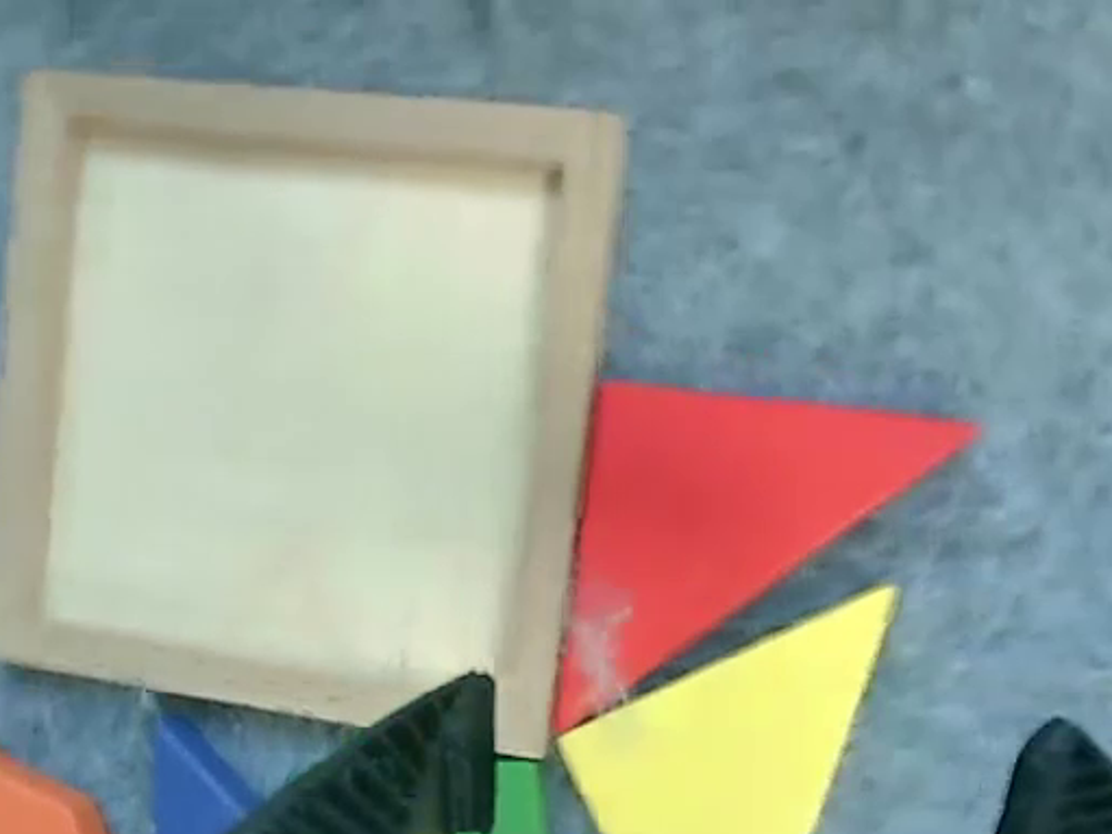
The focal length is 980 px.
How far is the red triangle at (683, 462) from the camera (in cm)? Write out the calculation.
True size ≈ 4.6 cm
Edges: (625, 381), (771, 585)
Apparent size = √((771 - 625)² + (585 - 381)²) = 251 px
Depth = focal length · true size / apparent size = 980 · 4.6 / 251 = 18.0 cm
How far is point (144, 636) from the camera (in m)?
0.196
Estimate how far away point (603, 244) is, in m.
0.184
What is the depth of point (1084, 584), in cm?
17.7
